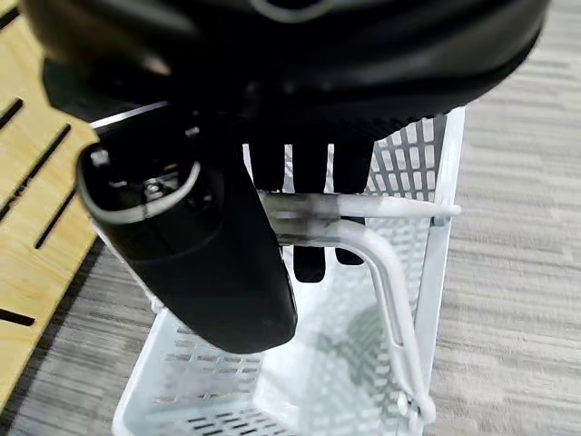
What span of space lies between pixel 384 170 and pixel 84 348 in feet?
2.354

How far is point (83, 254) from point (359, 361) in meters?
0.632

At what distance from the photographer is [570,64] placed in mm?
987

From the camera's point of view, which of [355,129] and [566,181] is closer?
[355,129]

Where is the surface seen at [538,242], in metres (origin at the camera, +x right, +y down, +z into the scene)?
(0.585, 0.037, 0.634)

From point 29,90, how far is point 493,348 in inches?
38.70

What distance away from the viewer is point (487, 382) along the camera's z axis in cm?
50.2

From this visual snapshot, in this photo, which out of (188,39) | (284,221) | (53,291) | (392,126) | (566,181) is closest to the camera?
(188,39)

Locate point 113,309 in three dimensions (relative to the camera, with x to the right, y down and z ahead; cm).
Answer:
(-41.6, 19.5, 64.8)

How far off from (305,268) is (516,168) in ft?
2.971

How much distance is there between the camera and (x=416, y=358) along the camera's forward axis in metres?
0.156

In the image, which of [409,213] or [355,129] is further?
[409,213]

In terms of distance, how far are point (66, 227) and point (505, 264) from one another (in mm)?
964

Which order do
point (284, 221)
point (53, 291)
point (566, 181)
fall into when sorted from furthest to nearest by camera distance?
1. point (566, 181)
2. point (53, 291)
3. point (284, 221)

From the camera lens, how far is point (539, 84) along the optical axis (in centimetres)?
93.9

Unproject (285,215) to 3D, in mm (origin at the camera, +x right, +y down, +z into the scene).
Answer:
(-1, -4, 91)

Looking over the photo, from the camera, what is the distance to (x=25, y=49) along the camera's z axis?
1.504 feet

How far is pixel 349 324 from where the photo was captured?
421 mm

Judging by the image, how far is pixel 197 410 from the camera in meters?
0.287

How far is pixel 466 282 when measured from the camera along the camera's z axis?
0.601 m

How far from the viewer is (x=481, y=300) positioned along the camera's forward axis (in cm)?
57.9

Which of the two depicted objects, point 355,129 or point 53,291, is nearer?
point 355,129

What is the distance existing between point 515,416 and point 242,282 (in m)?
0.658
